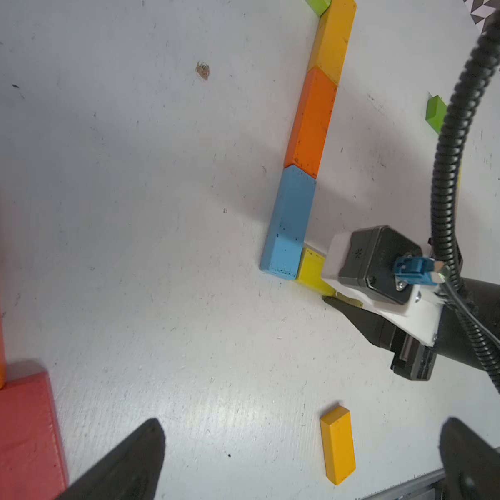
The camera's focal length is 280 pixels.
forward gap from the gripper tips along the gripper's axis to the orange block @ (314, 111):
22 cm
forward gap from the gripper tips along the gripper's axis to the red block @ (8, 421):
3 cm
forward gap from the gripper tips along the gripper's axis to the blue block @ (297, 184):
18 cm
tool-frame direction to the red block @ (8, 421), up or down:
down
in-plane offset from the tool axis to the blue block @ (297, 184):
1 cm right and 4 cm up
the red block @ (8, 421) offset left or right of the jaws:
14 cm left
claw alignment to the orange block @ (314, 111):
2 cm right and 9 cm up
